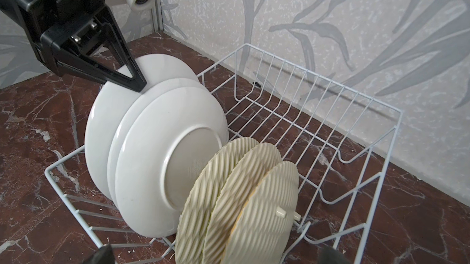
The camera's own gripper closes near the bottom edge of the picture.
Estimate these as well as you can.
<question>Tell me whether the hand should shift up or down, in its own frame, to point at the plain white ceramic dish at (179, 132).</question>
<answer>Down</answer>
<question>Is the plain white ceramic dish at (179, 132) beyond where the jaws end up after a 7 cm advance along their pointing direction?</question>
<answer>Yes</answer>
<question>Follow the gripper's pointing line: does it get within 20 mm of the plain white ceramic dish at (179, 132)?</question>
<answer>No</answer>
